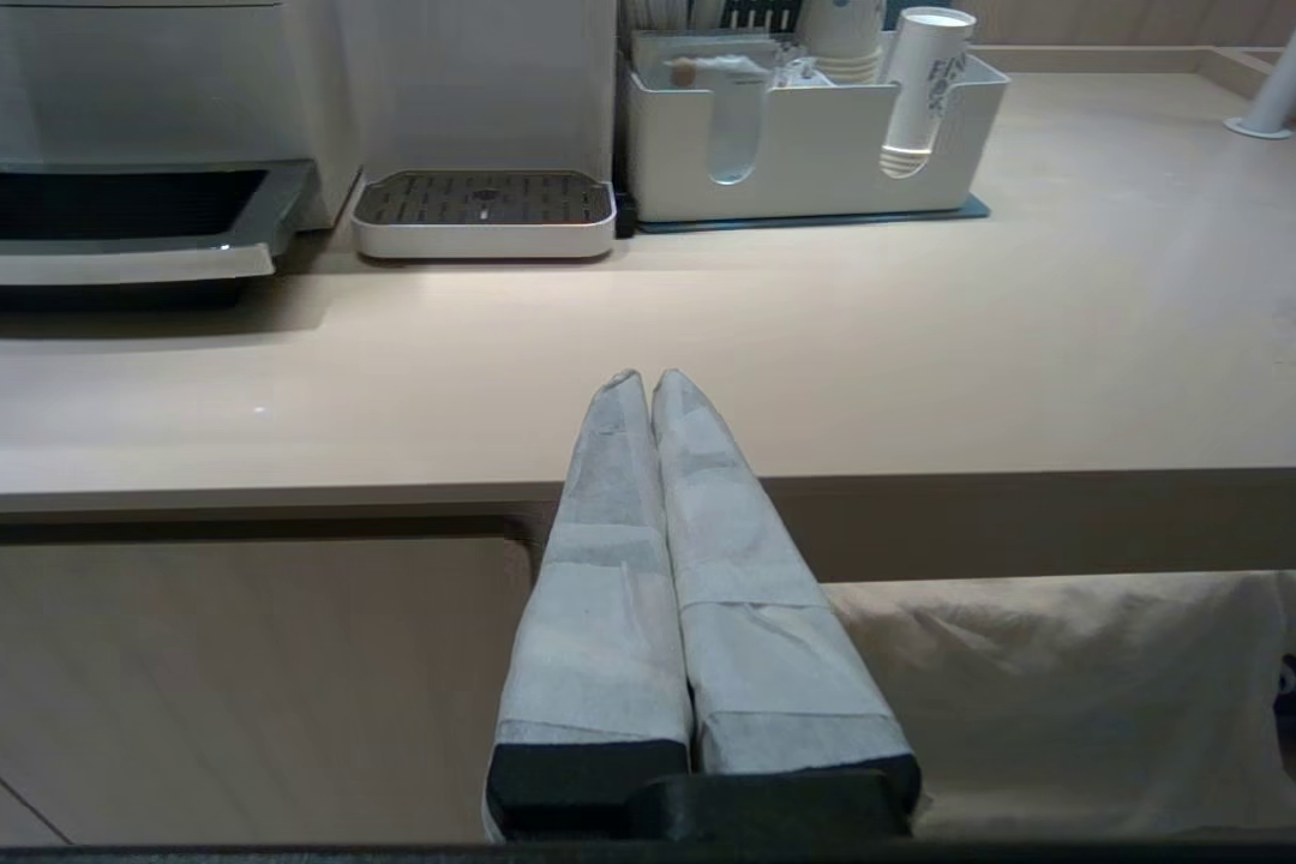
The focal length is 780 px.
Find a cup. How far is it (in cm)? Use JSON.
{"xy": [930, 52], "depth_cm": 55.6}
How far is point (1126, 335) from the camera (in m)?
0.51
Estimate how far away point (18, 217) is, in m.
0.49
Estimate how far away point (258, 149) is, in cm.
54.0
